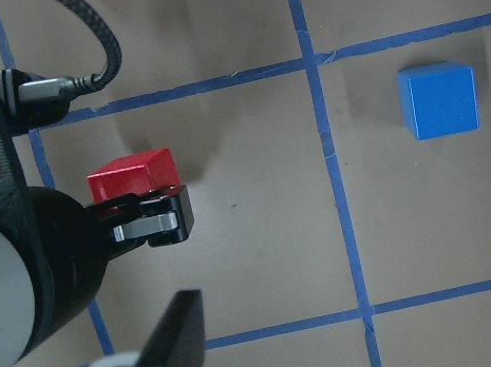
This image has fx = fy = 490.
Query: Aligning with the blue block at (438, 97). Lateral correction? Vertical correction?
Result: 0.082 metres right; 0.052 metres up
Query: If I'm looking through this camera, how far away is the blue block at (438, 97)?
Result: ~0.367 metres
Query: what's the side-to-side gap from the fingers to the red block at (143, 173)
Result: 0.137 metres left
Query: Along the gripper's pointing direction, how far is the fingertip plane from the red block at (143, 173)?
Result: ~0.201 metres
